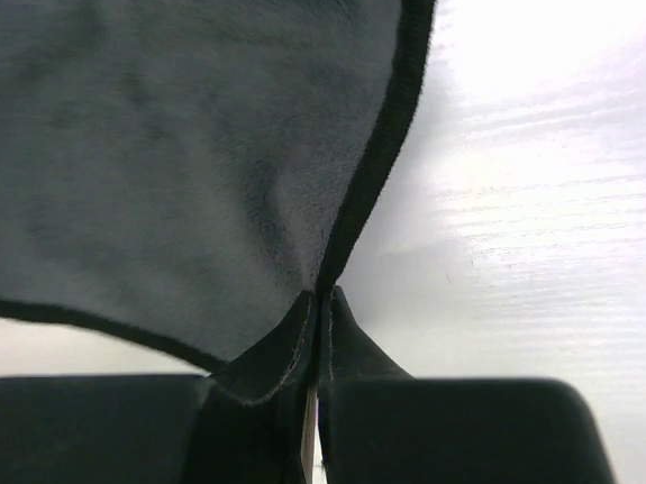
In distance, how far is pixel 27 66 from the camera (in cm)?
15.6

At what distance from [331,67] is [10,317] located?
0.170m

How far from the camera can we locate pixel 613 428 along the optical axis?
17.3cm

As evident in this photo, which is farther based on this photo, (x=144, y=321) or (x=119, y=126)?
(x=144, y=321)

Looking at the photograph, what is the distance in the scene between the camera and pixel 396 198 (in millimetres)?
158

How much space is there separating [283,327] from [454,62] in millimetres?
100

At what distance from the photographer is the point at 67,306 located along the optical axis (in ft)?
0.612

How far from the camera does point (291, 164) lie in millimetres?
152

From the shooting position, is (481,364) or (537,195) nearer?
(537,195)

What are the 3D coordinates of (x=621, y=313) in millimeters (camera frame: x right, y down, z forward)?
(110, 27, 158)

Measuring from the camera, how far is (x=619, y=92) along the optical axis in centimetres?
13.7

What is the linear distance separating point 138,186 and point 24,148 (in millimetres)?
45

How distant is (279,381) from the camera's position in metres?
0.075

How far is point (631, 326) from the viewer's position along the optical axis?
0.159m

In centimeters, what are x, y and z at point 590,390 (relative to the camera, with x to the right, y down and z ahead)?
(10.5, 5.8, 17.0)

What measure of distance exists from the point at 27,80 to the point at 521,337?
0.666 ft

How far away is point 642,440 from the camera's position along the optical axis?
0.173 meters

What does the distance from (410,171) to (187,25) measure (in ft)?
0.286

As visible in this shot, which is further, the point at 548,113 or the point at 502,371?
the point at 502,371

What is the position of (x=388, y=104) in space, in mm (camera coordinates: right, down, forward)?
(21, -44, 141)

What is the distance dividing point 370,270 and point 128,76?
0.108 metres
